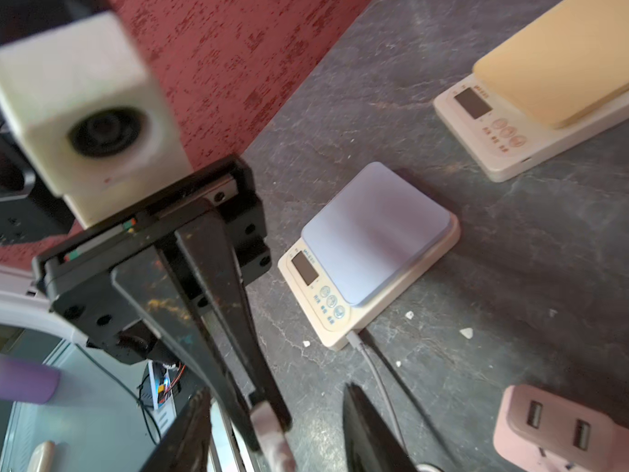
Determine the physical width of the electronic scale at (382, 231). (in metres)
0.171
